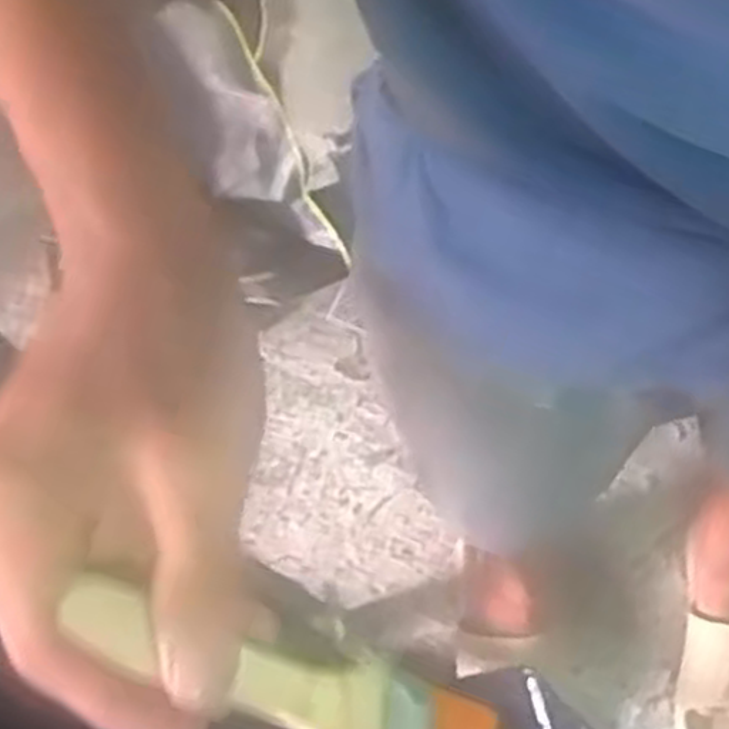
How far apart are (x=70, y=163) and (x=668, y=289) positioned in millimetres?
244

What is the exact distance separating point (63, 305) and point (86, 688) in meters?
0.102

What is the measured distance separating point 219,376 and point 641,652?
978mm

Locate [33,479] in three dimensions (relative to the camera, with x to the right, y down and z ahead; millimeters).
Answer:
(-81, 29, 276)

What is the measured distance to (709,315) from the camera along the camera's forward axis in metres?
0.451

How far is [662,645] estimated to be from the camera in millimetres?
1150

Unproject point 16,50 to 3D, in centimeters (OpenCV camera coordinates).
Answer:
(-9.6, -8.7, 32.6)

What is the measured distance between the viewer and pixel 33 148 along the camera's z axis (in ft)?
1.053

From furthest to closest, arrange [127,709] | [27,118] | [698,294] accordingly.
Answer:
1. [698,294]
2. [27,118]
3. [127,709]

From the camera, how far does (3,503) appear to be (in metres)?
0.277

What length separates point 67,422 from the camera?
279mm

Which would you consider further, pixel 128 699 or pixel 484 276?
pixel 484 276

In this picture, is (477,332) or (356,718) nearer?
(356,718)

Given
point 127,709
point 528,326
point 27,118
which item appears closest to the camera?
point 127,709

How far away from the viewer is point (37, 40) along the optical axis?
32.8 centimetres

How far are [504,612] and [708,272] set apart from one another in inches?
28.89

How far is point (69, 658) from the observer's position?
0.921 feet

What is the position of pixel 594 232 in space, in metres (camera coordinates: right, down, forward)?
(0.092, -0.052, 0.427)

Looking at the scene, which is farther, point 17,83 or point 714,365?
point 714,365

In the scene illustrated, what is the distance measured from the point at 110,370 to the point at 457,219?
0.206 m

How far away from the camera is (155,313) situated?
0.987 feet

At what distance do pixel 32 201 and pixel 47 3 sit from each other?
51.92 inches

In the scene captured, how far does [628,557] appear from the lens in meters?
1.208
